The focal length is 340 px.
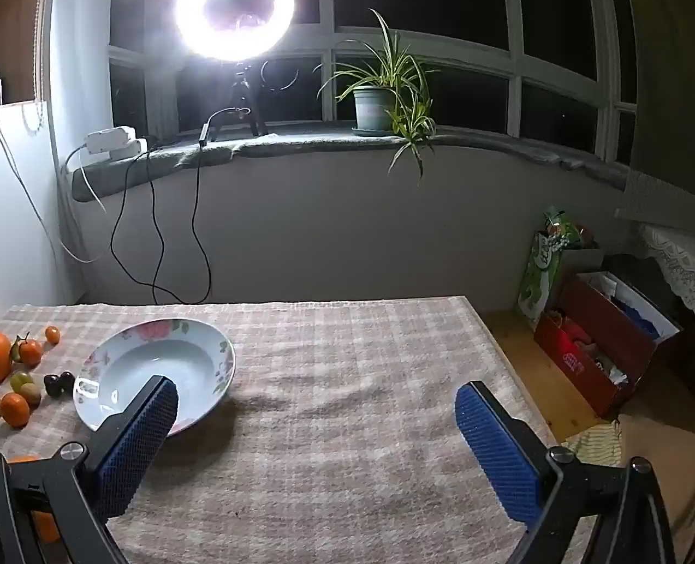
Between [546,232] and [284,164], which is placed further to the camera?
[546,232]

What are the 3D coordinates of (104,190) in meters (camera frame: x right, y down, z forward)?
(-0.536, -0.209, 0.587)

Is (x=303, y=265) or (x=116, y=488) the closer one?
(x=116, y=488)

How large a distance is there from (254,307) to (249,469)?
0.252 m

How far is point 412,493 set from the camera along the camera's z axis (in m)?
0.218

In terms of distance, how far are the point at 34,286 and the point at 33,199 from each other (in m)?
0.196

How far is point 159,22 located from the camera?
929 mm

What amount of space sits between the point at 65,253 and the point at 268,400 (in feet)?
2.344

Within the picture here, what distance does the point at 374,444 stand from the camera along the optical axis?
0.265 metres

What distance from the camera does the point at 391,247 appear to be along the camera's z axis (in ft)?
2.473

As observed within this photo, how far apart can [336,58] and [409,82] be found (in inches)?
31.76

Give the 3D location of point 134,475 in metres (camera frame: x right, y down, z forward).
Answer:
(-0.055, 0.052, 0.064)

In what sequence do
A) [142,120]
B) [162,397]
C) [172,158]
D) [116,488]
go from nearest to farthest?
[116,488] → [162,397] → [172,158] → [142,120]

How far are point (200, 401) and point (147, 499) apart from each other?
4.29 inches

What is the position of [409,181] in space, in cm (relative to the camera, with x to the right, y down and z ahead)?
(13.4, -21.3, 68.7)

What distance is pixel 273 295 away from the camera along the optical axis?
0.773 meters

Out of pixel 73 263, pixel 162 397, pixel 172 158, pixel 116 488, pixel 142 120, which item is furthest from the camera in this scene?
pixel 142 120

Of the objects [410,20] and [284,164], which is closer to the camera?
[284,164]

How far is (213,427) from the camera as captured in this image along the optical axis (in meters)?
0.269

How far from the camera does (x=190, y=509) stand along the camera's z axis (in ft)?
0.629

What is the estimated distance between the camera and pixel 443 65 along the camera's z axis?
48.38 inches

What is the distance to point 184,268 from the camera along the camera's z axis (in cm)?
70.5

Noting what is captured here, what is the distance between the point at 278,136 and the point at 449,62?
1045 millimetres
